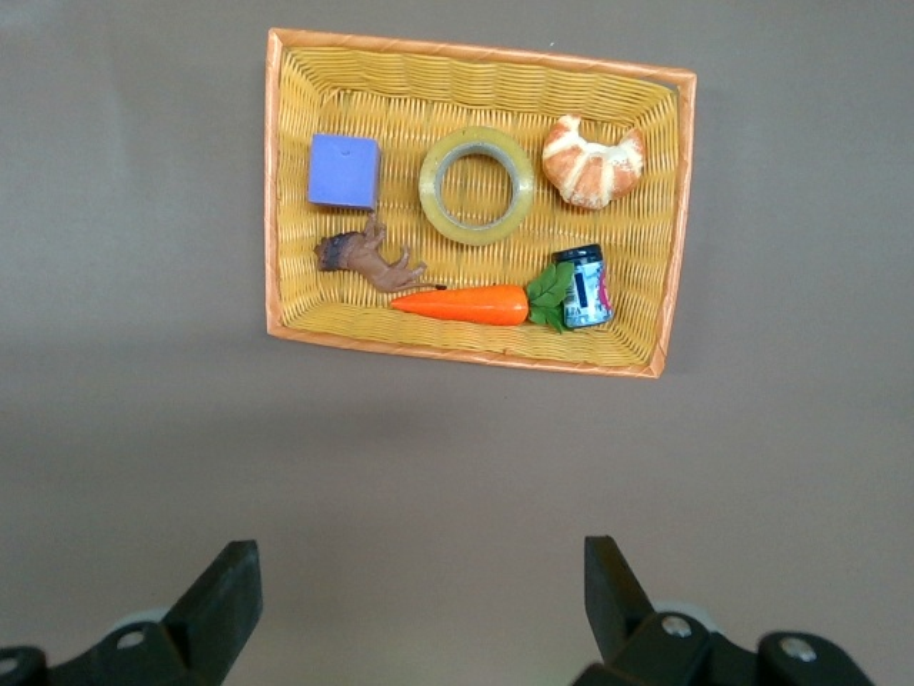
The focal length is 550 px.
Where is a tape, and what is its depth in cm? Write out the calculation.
Pixel: (479, 227)
Edges: (434, 227), (518, 143)
Size in pixels = √((518 - 434)² + (227 - 143)²) = 119 px
Real size ≈ 11.6 cm
Distance from the camera = focal length · real size / size in pixels = 550 · 11.6 / 119 = 53.6 cm
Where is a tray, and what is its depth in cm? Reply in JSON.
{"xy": [471, 53], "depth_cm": 49.5}
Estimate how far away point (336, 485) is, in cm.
62.9
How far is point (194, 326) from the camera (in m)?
0.606
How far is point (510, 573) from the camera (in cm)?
64.1
